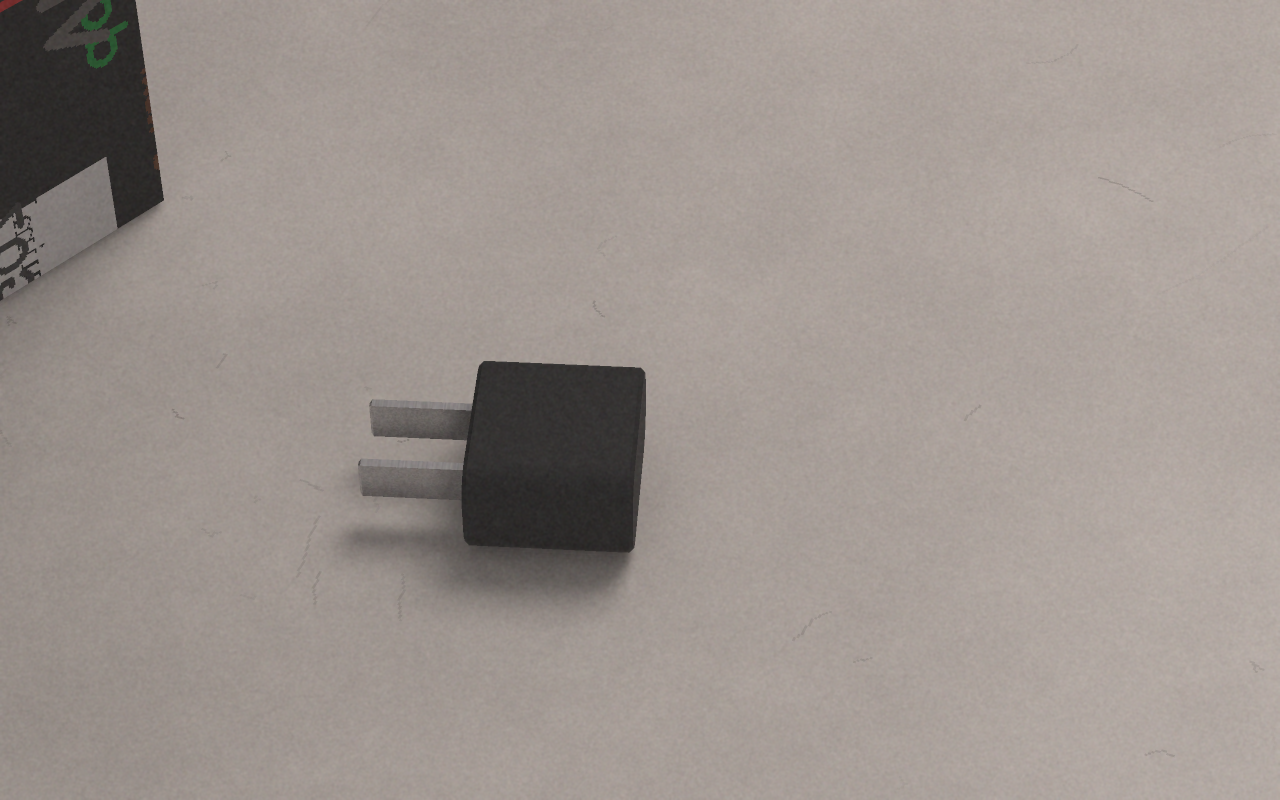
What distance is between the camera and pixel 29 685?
1.438 feet

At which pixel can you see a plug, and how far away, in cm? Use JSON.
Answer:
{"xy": [528, 455], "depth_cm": 44.9}

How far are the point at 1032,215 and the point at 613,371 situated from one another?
0.090 m

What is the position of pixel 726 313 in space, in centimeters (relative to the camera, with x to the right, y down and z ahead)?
(1.4, -1.4, 49.5)

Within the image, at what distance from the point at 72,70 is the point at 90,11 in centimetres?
1.0

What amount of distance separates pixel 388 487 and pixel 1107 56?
0.540 feet

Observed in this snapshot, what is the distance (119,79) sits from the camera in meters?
0.493

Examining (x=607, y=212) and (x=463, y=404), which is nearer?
(x=463, y=404)

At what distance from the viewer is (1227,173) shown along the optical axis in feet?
1.706

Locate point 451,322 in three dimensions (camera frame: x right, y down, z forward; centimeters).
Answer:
(-3.0, -1.2, 49.4)

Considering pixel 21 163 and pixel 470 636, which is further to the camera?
pixel 21 163

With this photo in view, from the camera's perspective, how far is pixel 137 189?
20.02 inches

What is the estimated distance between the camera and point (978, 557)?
45.6 cm

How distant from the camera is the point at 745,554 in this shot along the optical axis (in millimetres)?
456

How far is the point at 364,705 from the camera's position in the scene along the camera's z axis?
17.14 inches

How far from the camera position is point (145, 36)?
549 mm

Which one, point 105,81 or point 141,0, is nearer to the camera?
point 105,81

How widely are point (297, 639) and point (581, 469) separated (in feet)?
0.156
